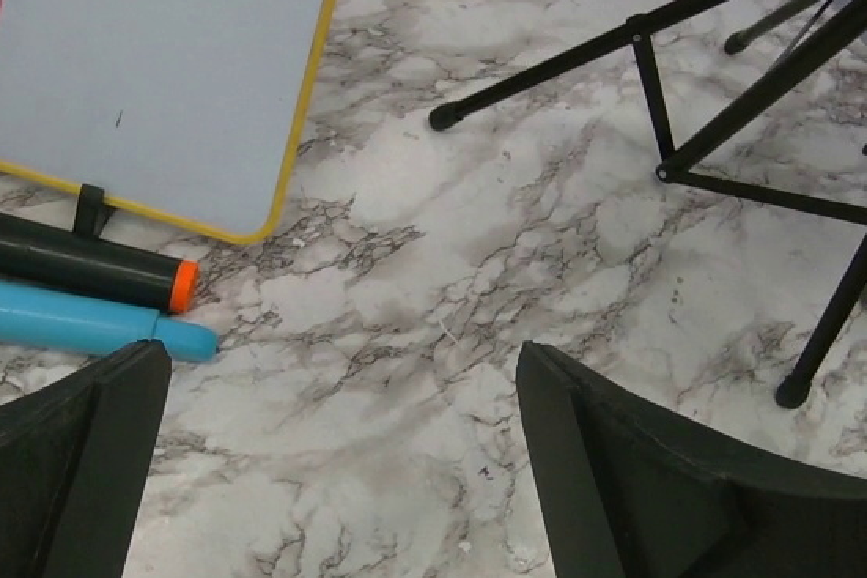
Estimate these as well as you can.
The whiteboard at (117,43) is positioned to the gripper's left.
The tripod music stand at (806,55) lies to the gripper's right.
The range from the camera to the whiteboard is 34 cm.
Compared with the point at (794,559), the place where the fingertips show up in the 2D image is higher.
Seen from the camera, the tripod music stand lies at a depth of 37 cm.
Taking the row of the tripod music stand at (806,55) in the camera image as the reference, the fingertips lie below it.
